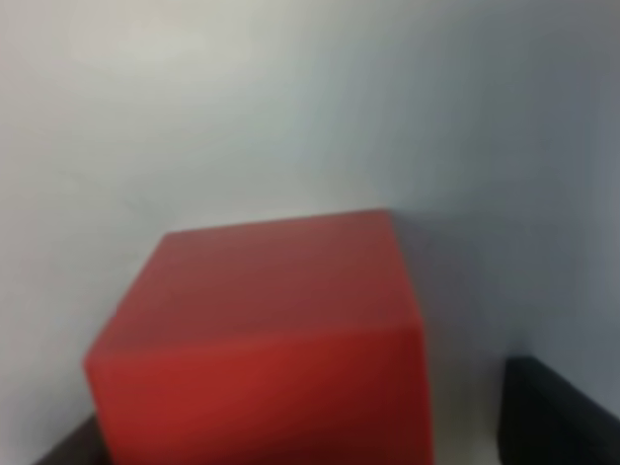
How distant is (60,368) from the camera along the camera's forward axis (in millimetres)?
134

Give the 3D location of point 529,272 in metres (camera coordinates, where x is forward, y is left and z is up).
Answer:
(0.125, -0.044, -0.008)

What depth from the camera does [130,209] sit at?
12.0 centimetres

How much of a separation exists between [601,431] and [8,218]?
11.0 centimetres

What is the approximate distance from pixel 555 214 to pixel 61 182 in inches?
3.75

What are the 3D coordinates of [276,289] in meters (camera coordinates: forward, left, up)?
(0.097, 0.005, -0.009)

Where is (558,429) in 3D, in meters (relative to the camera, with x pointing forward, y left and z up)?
(0.105, -0.042, -0.033)

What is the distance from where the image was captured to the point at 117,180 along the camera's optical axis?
0.12 meters

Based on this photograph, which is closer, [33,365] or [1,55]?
[1,55]

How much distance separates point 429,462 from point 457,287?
1.71 inches

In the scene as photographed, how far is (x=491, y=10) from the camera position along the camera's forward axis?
107 mm

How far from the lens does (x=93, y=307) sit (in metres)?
0.13

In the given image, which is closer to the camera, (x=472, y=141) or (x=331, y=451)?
(x=331, y=451)

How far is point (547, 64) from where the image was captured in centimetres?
11.1

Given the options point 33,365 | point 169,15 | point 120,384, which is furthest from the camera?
point 33,365

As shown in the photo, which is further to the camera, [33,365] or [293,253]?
[33,365]

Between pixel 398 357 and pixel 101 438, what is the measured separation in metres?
0.05

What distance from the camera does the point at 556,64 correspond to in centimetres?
11.1

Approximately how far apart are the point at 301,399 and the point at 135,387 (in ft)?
0.08

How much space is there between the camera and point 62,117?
11.4 centimetres

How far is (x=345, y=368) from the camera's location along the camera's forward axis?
0.09m

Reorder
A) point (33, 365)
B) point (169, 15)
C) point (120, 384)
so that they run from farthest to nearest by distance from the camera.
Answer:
point (33, 365), point (169, 15), point (120, 384)
